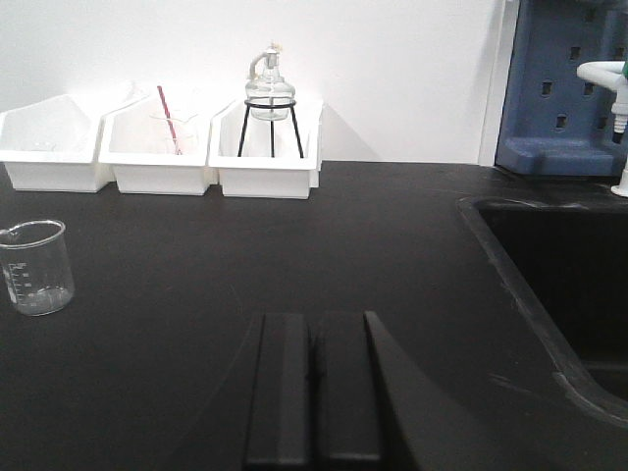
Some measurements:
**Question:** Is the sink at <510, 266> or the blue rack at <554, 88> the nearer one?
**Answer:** sink

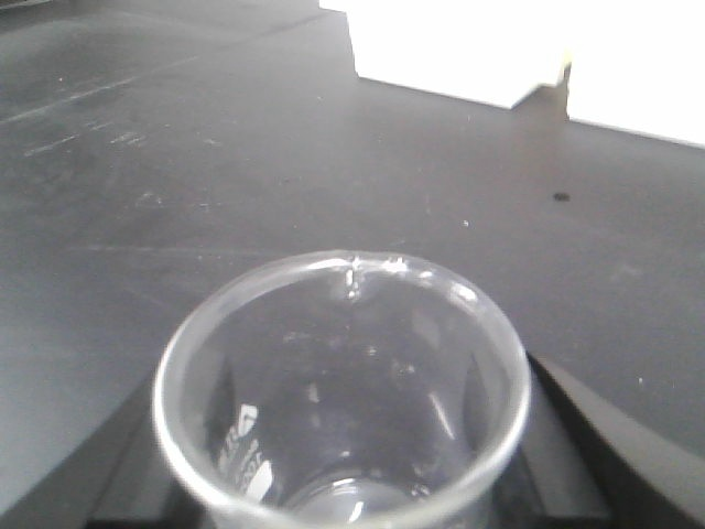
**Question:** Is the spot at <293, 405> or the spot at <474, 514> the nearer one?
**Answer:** spot at <474, 514>

